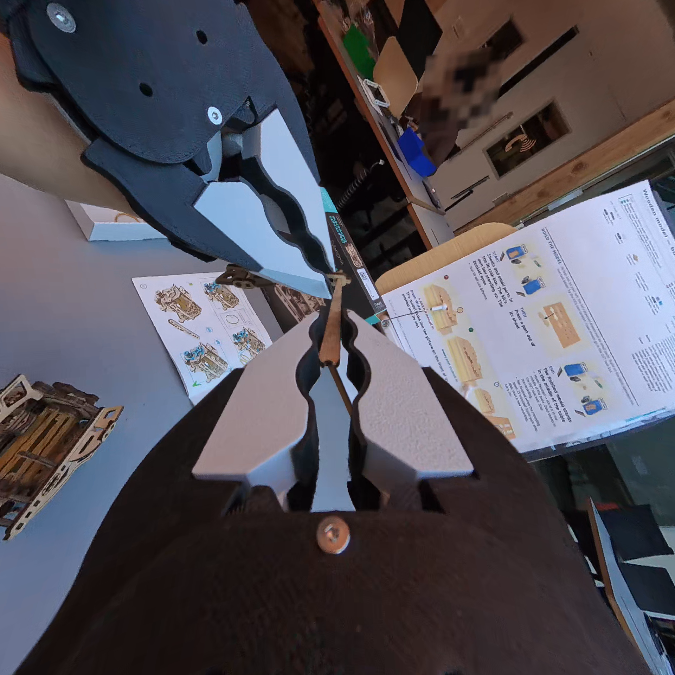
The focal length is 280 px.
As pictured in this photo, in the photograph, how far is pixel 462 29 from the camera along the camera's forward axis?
3.696 meters

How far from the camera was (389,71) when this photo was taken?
1715mm

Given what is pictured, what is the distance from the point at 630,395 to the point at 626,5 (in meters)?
4.988

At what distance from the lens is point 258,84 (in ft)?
0.398

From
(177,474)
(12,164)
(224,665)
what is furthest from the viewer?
(12,164)

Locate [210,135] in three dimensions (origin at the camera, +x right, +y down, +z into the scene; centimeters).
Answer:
(-4.9, -7.8, 11.0)

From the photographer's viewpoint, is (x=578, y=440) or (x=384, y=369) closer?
(x=384, y=369)

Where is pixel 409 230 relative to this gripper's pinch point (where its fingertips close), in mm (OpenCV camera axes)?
(872, -1286, 3294)

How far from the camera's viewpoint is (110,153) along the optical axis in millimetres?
94

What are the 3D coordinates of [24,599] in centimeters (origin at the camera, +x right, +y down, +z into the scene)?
(-21.9, 18.3, 19.8)

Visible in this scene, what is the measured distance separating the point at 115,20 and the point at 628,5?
5.255 m

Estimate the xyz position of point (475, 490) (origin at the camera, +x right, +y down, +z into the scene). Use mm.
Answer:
(29, 33, 60)

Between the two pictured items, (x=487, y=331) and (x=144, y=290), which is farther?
(x=487, y=331)

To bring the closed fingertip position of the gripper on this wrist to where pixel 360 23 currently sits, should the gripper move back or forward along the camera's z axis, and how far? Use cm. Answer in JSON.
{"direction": "forward", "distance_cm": 180.3}

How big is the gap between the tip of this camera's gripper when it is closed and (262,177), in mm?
74

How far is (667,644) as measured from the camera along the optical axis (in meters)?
3.235

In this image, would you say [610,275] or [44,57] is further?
[610,275]

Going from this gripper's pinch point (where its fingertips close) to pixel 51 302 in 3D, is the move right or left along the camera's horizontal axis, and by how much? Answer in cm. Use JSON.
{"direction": "left", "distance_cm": 26.9}

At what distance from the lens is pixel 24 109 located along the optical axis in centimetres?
10.1

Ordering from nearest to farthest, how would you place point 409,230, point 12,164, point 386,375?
point 386,375, point 12,164, point 409,230

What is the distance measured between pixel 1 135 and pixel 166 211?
0.206ft

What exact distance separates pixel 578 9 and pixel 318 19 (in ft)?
11.625

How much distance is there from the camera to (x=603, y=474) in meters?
3.592

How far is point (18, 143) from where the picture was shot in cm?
10.6

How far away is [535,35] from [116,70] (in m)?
5.246

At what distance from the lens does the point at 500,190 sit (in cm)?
381.5

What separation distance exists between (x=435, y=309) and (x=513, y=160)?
4.495 m
